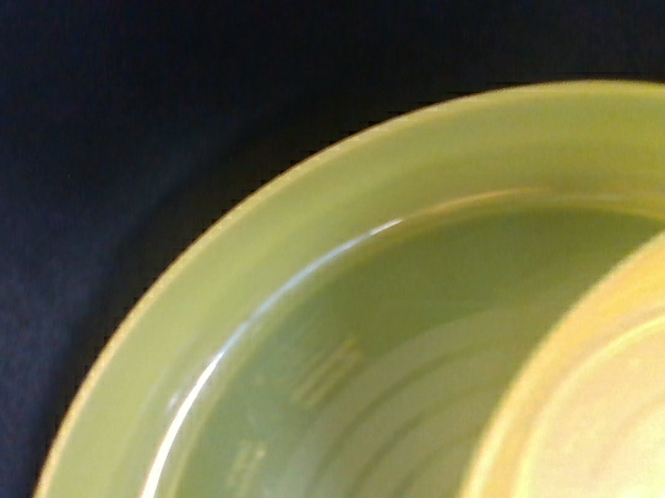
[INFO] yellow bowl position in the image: (x=619, y=430)
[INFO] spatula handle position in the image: spatula handle not found
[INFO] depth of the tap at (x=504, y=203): no tap visible
